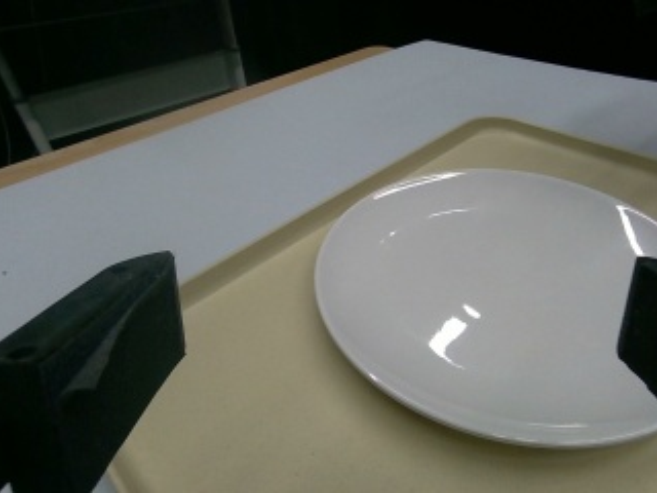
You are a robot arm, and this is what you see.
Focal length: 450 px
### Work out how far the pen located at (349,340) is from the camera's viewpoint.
I can't tell, because I don't see any pen.

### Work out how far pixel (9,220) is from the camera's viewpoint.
I'd estimate 0.344 meters.

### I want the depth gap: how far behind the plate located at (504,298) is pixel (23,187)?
0.152 meters more distance.

